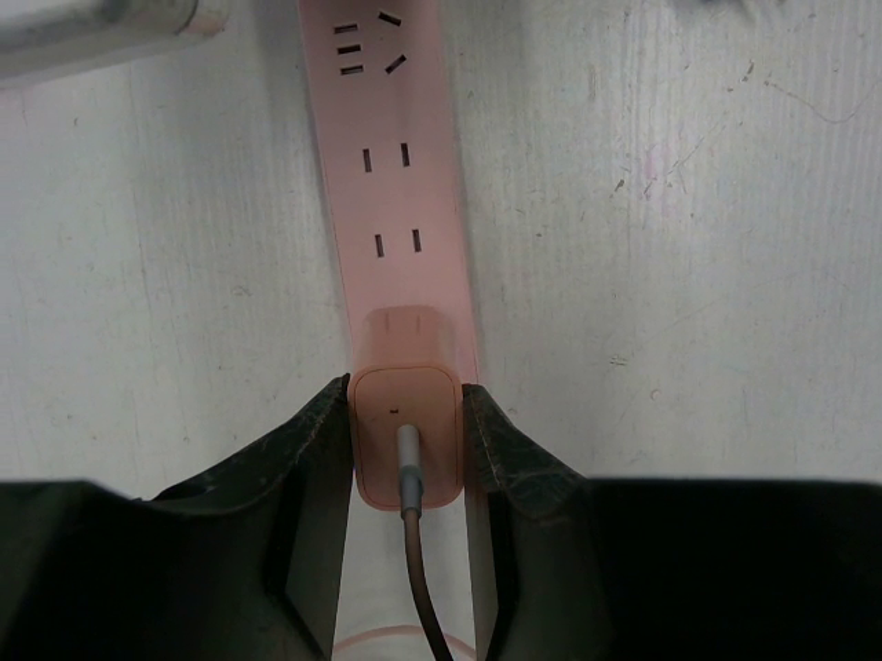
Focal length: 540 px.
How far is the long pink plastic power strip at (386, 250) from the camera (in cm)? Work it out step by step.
Actual span ≈ 4.2 cm
Endpoints: (340, 257), (463, 241)
Apparent span = √((463 − 340)² + (257 − 241)²) = 124 px
Depth = focal length × actual span / apparent span = 540 × 4.2 / 124 = 18.3 cm
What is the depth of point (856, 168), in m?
0.190
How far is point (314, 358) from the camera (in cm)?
21.9
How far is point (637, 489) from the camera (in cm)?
3.5
